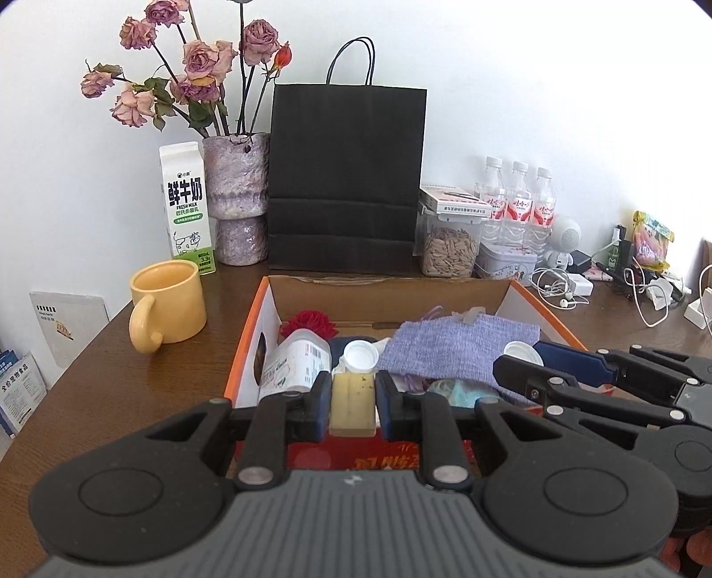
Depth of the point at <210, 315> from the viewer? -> about 436 millimetres
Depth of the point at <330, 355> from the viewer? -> about 296 millimetres
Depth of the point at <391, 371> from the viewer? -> about 264 millimetres
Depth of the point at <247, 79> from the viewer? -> about 415 millimetres
